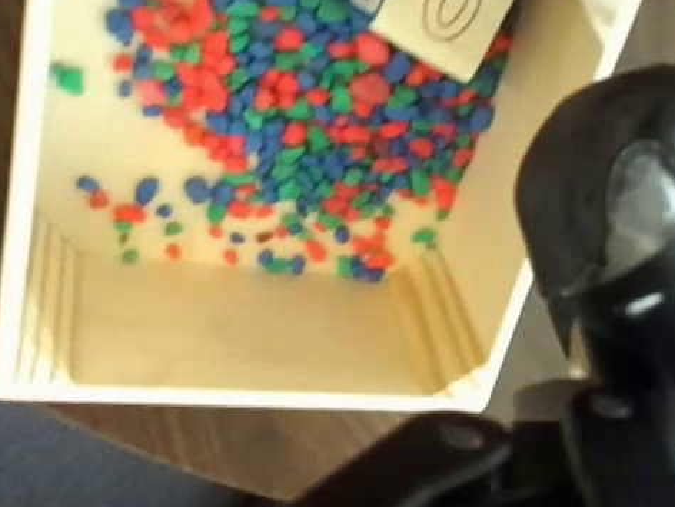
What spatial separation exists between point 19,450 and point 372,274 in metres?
0.894

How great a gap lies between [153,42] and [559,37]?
0.106 metres

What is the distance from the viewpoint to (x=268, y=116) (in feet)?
0.988

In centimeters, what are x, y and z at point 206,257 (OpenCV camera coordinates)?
(-3.9, 0.1, 32.7)

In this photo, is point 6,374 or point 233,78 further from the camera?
point 233,78

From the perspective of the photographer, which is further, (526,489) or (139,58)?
(139,58)

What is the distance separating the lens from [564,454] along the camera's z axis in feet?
0.409

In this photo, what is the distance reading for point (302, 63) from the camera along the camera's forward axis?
294mm

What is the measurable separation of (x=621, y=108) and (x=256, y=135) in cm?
17.1

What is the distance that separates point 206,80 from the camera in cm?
29.0

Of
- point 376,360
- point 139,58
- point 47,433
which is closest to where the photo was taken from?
point 139,58

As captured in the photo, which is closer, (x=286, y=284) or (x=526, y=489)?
(x=526, y=489)

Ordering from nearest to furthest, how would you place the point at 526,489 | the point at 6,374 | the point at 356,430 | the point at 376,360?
the point at 526,489, the point at 6,374, the point at 376,360, the point at 356,430

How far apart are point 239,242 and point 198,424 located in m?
0.077

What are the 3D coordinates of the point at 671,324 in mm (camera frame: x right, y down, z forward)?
(44, 9, 135)

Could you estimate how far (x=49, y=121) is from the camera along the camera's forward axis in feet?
0.961

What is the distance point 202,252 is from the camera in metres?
0.326

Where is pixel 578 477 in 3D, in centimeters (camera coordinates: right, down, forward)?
(2.5, 2.3, 10.7)

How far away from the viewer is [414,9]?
0.255 meters

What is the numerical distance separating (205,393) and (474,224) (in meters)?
0.094

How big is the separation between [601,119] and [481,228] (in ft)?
0.542

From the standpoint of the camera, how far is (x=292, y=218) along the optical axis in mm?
324

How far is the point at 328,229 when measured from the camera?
330 millimetres
